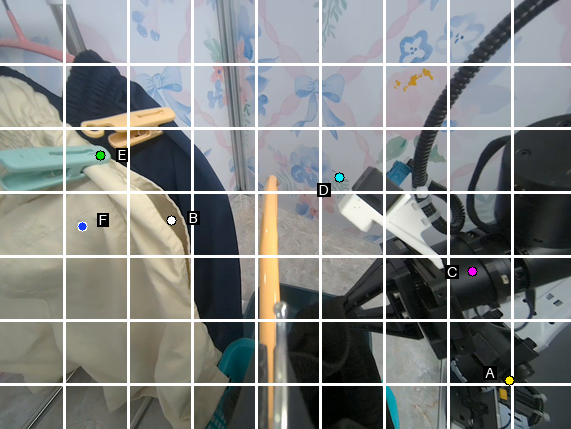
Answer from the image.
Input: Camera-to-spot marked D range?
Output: about 75.2 centimeters
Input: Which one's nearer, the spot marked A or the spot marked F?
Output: the spot marked F
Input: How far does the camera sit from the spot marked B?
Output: about 23.2 centimeters
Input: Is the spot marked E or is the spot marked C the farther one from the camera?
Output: the spot marked C
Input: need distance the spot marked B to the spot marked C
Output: about 26.6 centimeters
